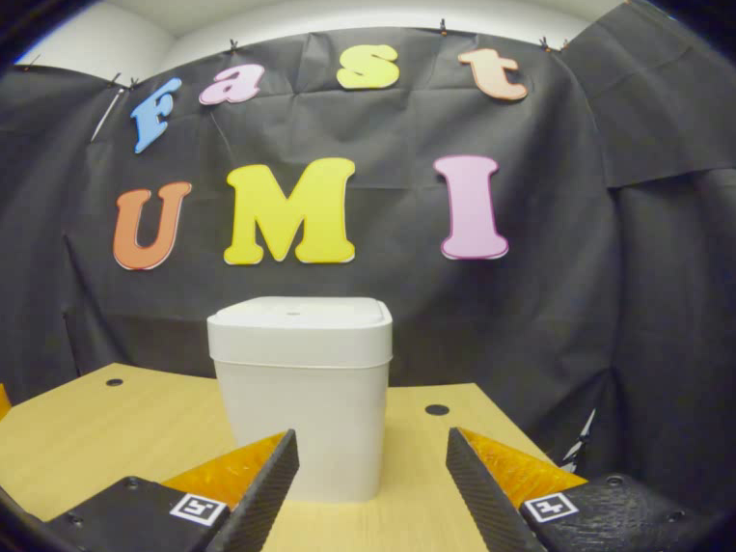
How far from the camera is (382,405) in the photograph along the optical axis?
301 mm

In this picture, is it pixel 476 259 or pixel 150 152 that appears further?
pixel 150 152

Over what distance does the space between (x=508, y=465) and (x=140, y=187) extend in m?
1.097

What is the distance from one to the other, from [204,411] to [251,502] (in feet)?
1.982

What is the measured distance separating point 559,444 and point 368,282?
2.574 feet

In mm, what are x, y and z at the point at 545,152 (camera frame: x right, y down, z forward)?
(465, -384, 664)

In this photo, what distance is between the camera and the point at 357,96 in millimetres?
743

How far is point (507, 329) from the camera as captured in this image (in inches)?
27.32

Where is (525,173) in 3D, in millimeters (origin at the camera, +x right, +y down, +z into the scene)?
(390, -302, 668)

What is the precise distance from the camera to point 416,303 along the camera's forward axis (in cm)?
69.7

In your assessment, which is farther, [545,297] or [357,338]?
[545,297]

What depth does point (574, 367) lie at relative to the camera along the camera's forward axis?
2.104 feet

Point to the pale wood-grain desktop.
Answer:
[81, 446]

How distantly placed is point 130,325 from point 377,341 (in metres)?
0.869

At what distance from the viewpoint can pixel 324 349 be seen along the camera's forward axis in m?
0.275

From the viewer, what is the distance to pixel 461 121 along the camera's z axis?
70.5 centimetres

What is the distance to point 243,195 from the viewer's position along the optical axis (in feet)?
2.413

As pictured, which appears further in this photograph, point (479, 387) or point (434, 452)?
point (479, 387)
